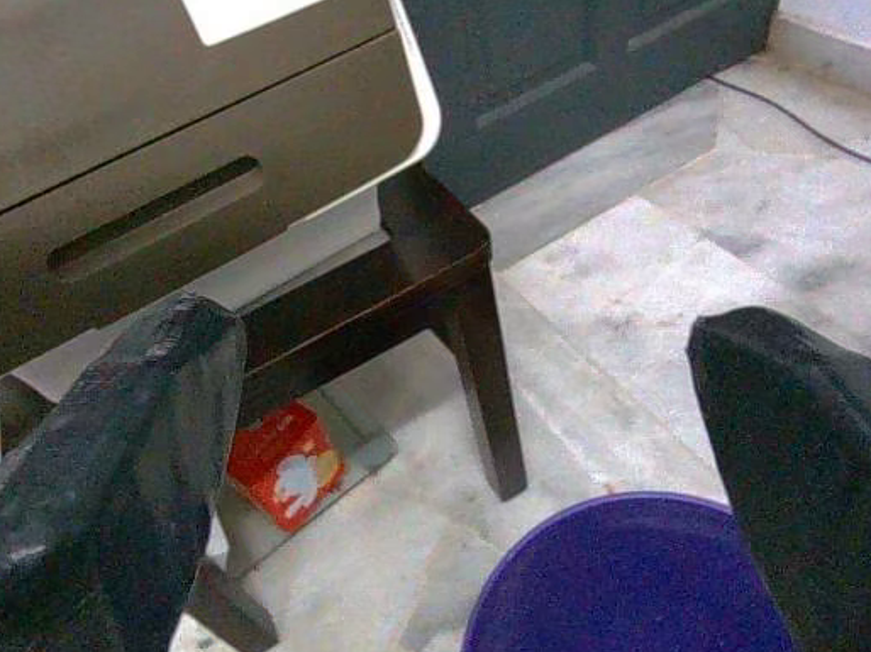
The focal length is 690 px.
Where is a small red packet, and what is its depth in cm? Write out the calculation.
Pixel: (287, 464)
Endpoints: (251, 499), (319, 422)
Span in pixels = √((319 − 251)² + (499 − 422)²) = 103 px
Physical span ≈ 10.7 cm
Depth = focal length × physical span ÷ span in pixels = 690 × 10.7 ÷ 103 = 71.7 cm
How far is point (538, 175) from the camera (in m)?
1.201
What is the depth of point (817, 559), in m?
0.075
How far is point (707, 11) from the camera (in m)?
1.124
